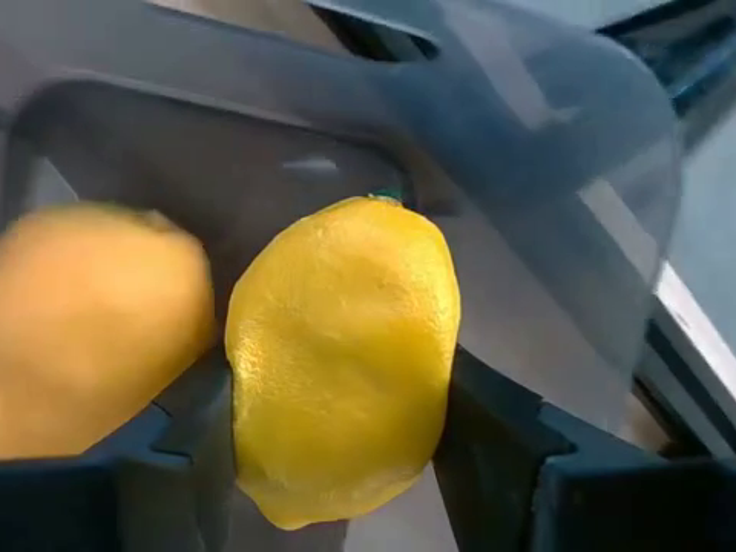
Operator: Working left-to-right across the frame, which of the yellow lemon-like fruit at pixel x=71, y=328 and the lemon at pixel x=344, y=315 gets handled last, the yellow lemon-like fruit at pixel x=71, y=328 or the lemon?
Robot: the lemon
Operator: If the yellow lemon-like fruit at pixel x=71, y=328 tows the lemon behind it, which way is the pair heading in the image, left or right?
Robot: left
